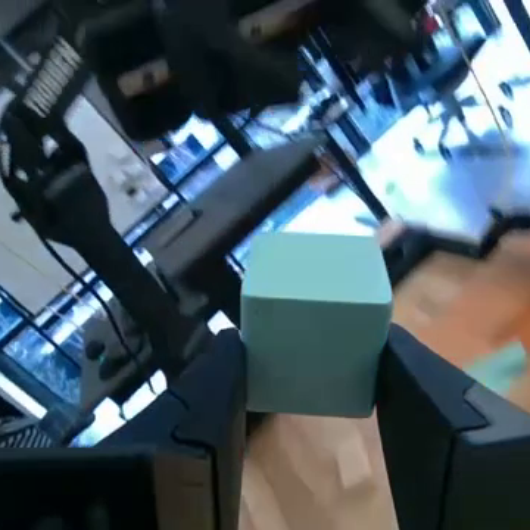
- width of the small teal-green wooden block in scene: 0.028 m
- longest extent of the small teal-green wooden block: 0.041 m
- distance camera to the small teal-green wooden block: 0.093 m
